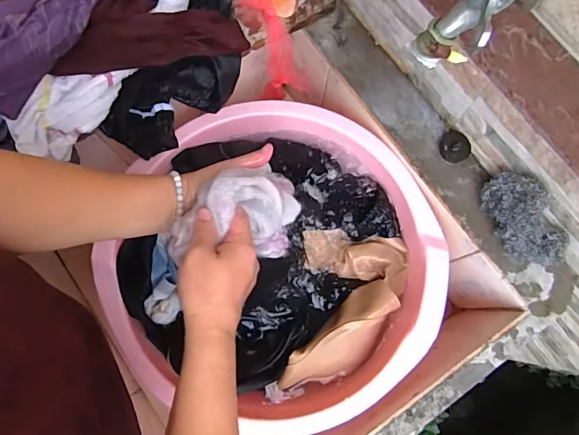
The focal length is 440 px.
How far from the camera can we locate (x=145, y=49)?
0.480 m

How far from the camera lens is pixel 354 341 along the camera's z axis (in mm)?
533

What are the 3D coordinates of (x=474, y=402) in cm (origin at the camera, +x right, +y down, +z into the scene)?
(64.8, 64.9, 156.0)

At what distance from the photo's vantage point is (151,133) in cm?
51.7

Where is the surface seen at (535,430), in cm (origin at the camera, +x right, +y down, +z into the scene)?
(72.6, 63.0, 131.5)

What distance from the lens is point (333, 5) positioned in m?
0.586

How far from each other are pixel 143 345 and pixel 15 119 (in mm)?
284

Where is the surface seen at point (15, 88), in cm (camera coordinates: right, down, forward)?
(-27.1, -12.7, 43.6)

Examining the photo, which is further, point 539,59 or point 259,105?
point 259,105

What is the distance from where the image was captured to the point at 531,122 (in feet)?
1.453

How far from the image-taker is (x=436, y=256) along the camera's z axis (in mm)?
529

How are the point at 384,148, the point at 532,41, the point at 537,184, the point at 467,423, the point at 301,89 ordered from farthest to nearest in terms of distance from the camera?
1. the point at 467,423
2. the point at 301,89
3. the point at 384,148
4. the point at 537,184
5. the point at 532,41

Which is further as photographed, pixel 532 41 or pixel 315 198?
pixel 315 198

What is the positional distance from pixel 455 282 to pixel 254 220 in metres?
0.329

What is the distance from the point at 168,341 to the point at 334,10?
1.562 feet

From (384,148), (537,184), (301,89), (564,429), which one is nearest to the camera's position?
(537,184)

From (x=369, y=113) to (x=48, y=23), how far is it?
0.365 metres

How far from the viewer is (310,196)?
1.935ft

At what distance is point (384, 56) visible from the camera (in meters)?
0.589

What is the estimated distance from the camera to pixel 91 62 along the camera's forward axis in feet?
1.522

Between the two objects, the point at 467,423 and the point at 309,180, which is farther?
the point at 467,423

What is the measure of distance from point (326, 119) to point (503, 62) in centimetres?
21.5

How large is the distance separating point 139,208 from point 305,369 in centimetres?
26.9
